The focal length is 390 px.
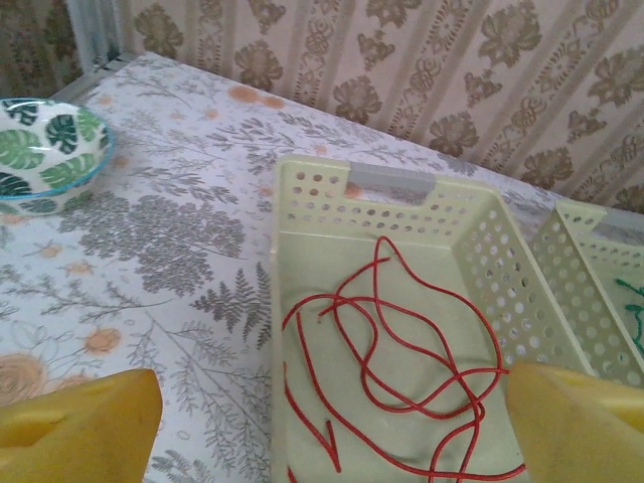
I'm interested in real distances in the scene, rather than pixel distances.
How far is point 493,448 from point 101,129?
40.7cm

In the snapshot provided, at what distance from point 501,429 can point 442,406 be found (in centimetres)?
5.0

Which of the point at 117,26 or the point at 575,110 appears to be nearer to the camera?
the point at 575,110

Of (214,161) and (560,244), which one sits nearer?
(560,244)

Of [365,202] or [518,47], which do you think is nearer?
[365,202]

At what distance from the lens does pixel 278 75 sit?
531 mm

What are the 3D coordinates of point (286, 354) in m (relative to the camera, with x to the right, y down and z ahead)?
(-0.030, 0.085, 0.295)

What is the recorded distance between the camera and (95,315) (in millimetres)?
283

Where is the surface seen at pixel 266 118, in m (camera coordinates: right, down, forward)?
(-0.075, -0.156, 0.493)

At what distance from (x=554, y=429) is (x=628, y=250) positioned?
1.492ft

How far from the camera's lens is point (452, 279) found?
1.265 feet

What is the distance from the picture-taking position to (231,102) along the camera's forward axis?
0.498 meters

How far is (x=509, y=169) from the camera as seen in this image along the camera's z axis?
0.555 m

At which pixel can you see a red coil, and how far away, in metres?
[400,344], 0.325 metres

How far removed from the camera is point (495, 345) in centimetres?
31.9

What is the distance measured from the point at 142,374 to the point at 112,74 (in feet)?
1.772

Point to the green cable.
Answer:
[634,308]

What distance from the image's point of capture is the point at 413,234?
0.393 meters

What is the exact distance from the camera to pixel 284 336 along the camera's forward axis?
11.95 inches
